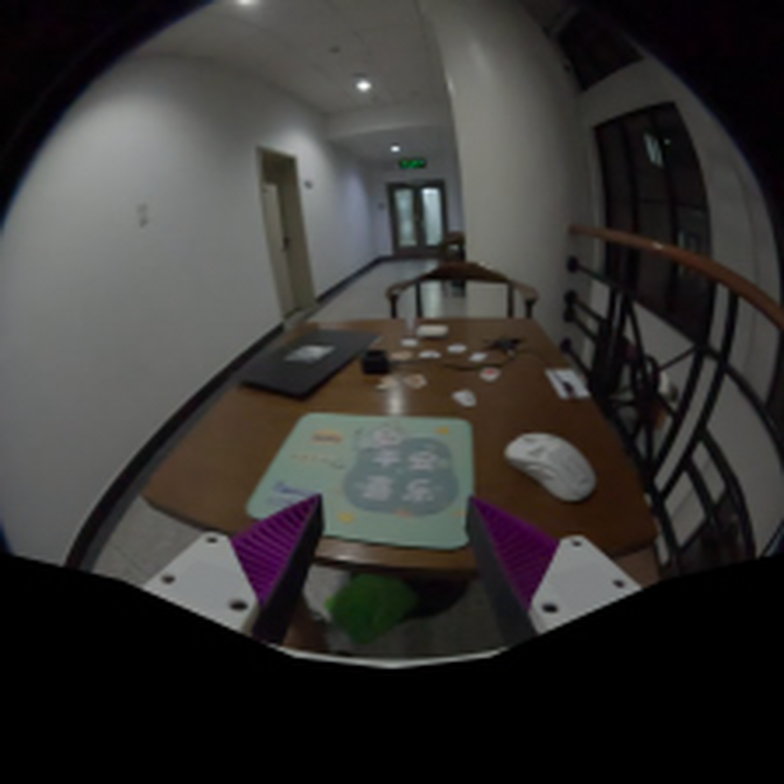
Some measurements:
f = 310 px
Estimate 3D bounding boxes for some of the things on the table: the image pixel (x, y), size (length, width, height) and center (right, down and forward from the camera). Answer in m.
white computer mouse: [551, 463]; [0.112, 0.051, 0.038]; [0.187, 0.090, 0.316] m

